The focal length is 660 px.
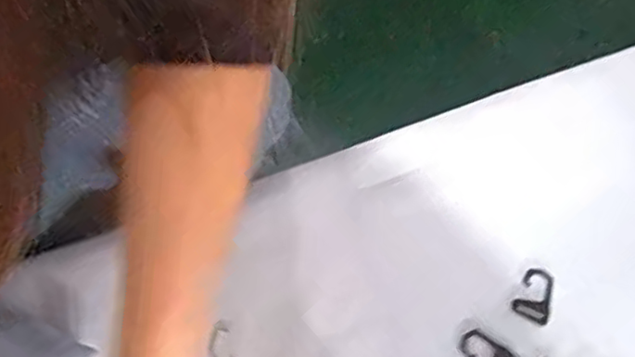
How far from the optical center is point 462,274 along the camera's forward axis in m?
0.530

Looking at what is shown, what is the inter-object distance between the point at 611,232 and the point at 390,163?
0.202 meters

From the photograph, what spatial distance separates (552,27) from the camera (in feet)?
4.383

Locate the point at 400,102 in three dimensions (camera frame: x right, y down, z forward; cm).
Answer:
(17.8, -16.4, 141.5)

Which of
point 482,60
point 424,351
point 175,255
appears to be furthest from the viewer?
point 482,60

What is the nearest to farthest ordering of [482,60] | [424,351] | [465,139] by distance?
1. [424,351]
2. [465,139]
3. [482,60]

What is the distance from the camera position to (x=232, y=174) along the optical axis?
30.1 centimetres

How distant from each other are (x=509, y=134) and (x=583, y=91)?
9.6 cm

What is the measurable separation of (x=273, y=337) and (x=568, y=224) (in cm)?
27.0

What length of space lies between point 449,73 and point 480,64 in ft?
0.220

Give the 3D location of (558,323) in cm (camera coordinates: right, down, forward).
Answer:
(19.2, 11.5, 51.6)

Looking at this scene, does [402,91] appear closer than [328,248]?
No

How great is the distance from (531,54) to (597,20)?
138 millimetres

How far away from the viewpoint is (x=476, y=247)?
1.772ft

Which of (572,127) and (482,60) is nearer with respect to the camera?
(572,127)

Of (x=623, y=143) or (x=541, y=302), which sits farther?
(x=623, y=143)

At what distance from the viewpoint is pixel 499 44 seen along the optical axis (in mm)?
1352

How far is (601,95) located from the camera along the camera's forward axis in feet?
2.045

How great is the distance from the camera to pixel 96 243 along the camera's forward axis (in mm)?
523

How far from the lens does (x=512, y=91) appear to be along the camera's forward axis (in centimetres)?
59.6

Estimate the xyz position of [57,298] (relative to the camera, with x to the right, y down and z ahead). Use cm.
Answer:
(-20.1, 9.2, 51.1)

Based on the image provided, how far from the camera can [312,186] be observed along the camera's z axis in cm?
54.7

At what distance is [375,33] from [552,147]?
0.863 m
